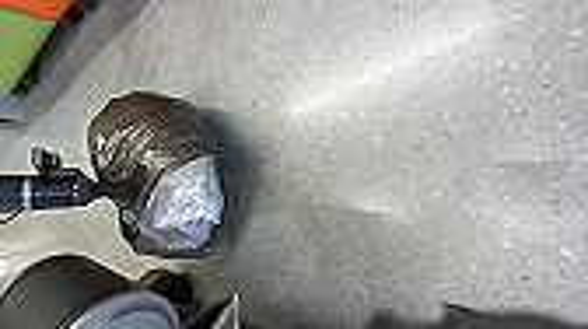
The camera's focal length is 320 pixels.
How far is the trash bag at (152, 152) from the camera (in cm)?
59.4
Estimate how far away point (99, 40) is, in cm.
103.3
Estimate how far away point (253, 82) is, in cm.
63.8
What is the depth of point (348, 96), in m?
0.522
